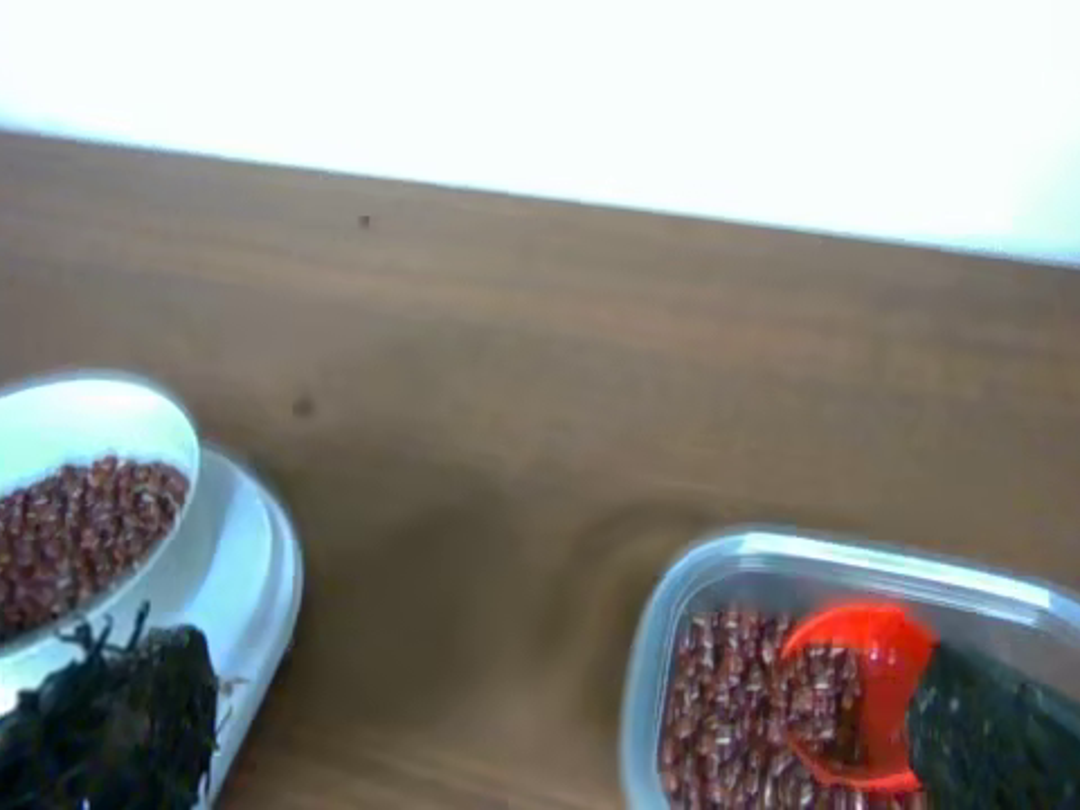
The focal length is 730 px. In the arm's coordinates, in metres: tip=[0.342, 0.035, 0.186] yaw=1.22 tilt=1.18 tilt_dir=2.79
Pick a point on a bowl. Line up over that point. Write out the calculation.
Bowl: at (64, 419)
Spot straight below the gripper: below the picture
Error right in the picture ≈ -0.211 m
Error up in the picture ≈ 0.157 m
Picture right, in the arm's axes = (cos(yaw), sin(yaw)) = (cos(1.22), sin(1.22)) = (0.344, 0.939)
Picture up, in the arm's axes = (-sin(yaw), cos(yaw)) = (-0.939, 0.344)
Move = error right × picture right + error up × picture up = -0.211 × (0.344, 0.939) + 0.157 × (-0.939, 0.344) = (-0.220, -0.144) m
New position = tip + move = (0.342, 0.035) + (-0.220, -0.144) = (0.122, -0.109) m
Distance to move = √((-0.220)² + (-0.144)²) = 0.263 m
Lined up before the move (within 0.02 m)? 0.263 ≥ 0.02, so no
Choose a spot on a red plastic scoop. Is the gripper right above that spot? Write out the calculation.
Red plastic scoop: at (874, 628)
Spot straight below the gripper: below the picture
Error right in the picture ≈ 0.104 m
Error up in the picture ≈ 0.079 m
Picture right, in the arm's axes = (cos(yaw), sin(yaw)) = (cos(1.22), sin(1.22)) = (0.344, 0.939)
Picture up, in the arm's axes = (-sin(yaw), cos(yaw)) = (-0.939, 0.344)
Move = error right × picture right + error up × picture up = 0.104 × (0.344, 0.939) + 0.079 × (-0.939, 0.344) = (-0.038, 0.125) m
New position = tip + move = (0.342, 0.035) + (-0.038, 0.125) = (0.304, 0.160) m
Distance to move = √((-0.038)² + 0.125²) = 0.131 m
Lined up (within 0.02 m)? 0.131 ≥ 0.02, so no
